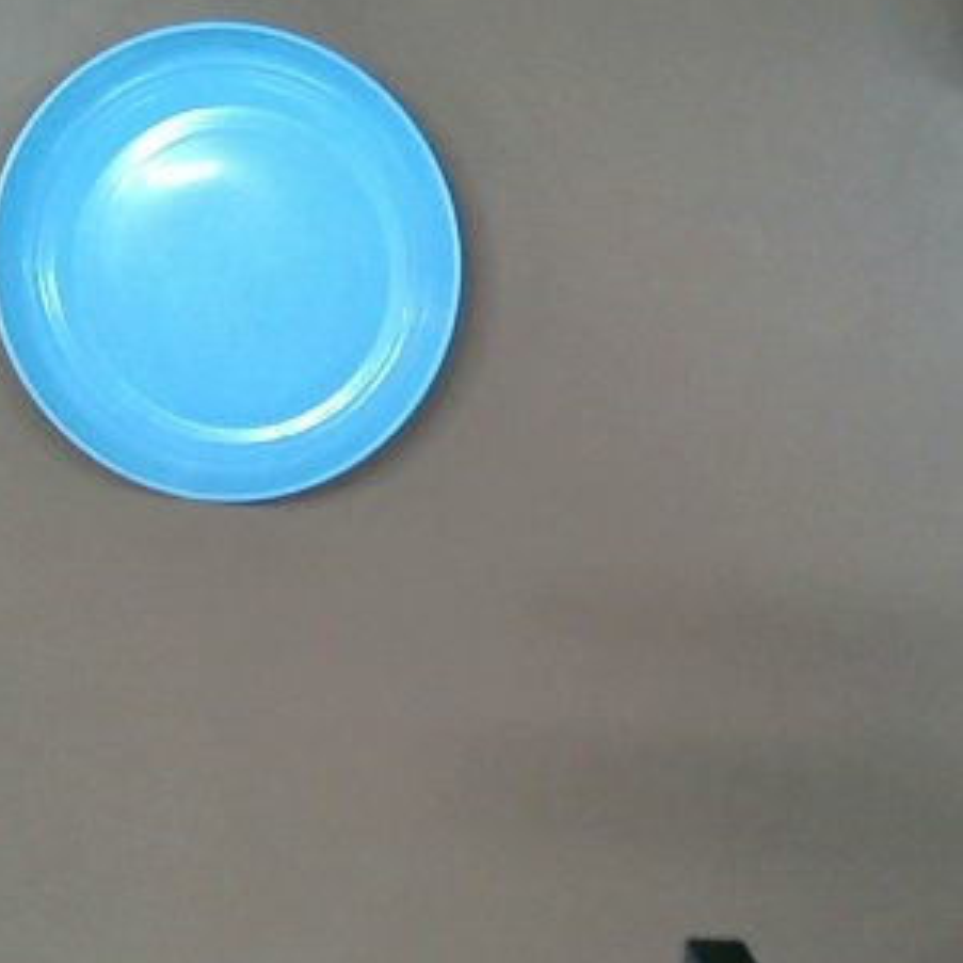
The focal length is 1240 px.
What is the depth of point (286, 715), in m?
0.584
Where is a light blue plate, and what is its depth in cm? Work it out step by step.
Pixel: (228, 260)
Opposite edges: (223, 23), (223, 503)
Span in pixels = 503 - 23 = 480 px
Physical span ≈ 20.2 cm
Distance from the camera = focal length × physical span / span in pixels = 1240 × 20.2 / 480 = 52.2 cm
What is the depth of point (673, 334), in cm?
55.3
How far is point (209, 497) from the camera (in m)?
0.545
